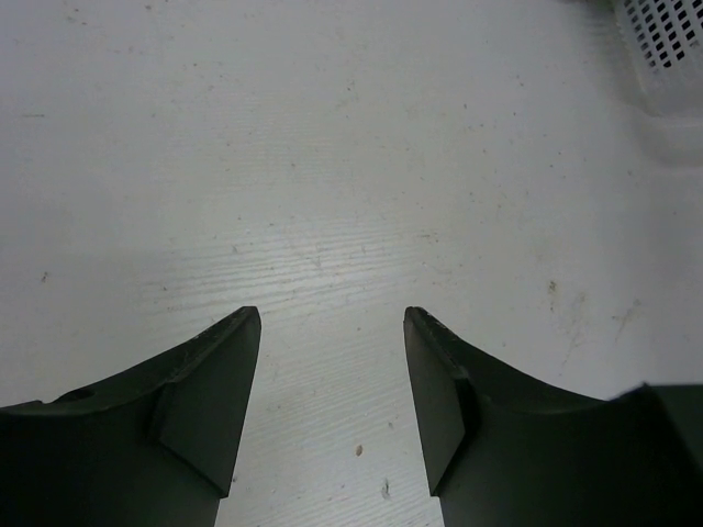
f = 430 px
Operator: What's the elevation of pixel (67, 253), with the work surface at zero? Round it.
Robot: It's 0 centimetres up.
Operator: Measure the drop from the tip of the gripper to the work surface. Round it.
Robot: The tips are 10 centimetres up.
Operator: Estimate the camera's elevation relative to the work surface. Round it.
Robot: The camera is at 24 centimetres.
